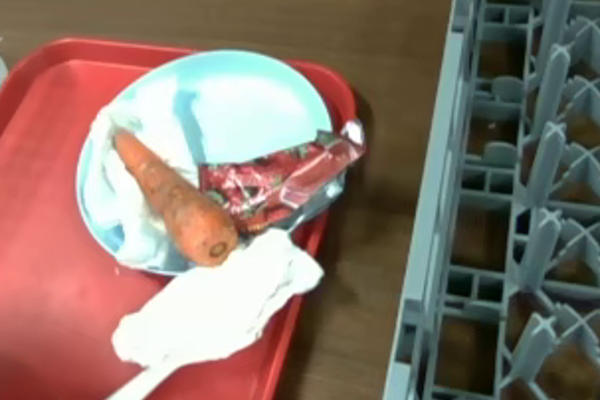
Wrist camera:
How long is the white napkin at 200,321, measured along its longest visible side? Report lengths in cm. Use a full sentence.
The actual length of the white napkin at 200,321 is close to 12.7 centimetres.
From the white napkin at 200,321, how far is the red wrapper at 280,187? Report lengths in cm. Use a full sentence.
The direct distance between the white napkin at 200,321 and the red wrapper at 280,187 works out to 9.3 centimetres.
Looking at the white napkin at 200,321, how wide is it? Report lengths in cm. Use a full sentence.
Edge to edge, the white napkin at 200,321 spans 5.5 centimetres.
